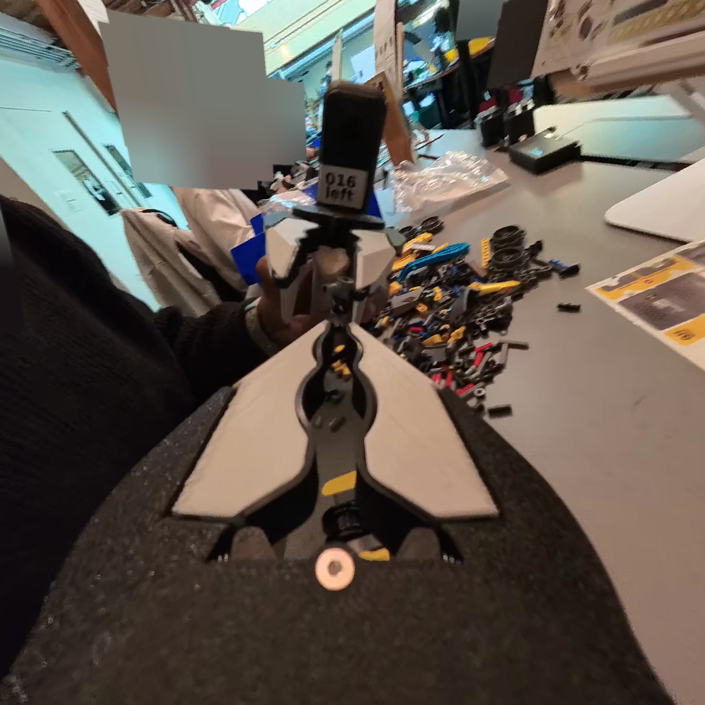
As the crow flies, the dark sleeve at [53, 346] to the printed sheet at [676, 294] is 45.6 cm.
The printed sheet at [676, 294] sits 24.7 cm from the camera.
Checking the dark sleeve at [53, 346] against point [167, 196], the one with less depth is the dark sleeve at [53, 346].
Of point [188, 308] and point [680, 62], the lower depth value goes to point [680, 62].
